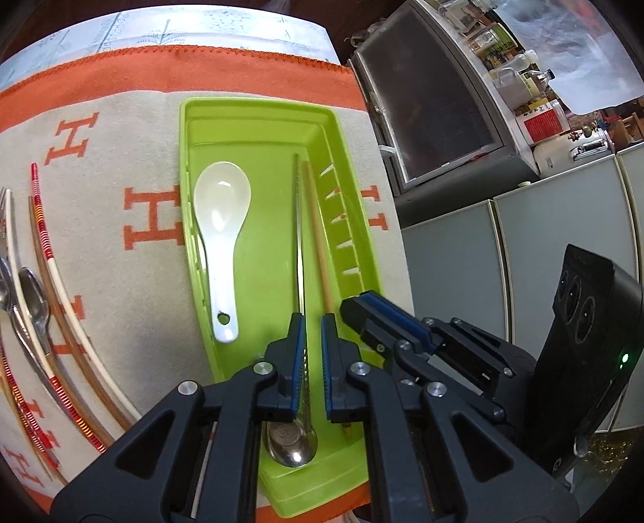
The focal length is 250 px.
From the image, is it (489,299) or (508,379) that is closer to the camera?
(508,379)

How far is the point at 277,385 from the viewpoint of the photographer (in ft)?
0.240

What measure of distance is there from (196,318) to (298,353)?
89mm

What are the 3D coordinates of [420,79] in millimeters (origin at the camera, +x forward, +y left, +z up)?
(480, -269, 446)

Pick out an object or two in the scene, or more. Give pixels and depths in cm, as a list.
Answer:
- white ceramic spoon [220,225]: 14.6 cm
- wooden chopstick [318,241]: 18.8 cm
- metal chopstick [300,250]: 17.9 cm
- green tray [258,113]: 14.9 cm
- metal spoon [292,443]: 13.6 cm

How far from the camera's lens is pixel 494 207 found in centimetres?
41.4

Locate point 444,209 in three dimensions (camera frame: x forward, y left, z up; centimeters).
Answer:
(57.6, -33.5, 11.4)

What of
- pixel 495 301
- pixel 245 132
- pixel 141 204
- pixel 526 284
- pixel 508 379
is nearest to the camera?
pixel 508 379

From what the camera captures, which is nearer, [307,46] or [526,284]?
[307,46]

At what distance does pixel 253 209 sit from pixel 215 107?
0.077m

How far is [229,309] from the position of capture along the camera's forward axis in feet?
0.399

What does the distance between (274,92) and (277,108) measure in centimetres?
7.2

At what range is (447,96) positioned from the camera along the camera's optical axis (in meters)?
0.433

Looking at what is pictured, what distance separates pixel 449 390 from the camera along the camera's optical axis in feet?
0.198

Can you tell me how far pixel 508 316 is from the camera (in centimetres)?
38.5

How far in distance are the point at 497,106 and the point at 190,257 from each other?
54.2cm

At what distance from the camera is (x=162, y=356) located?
0.411 ft

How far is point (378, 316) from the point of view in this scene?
0.434 ft
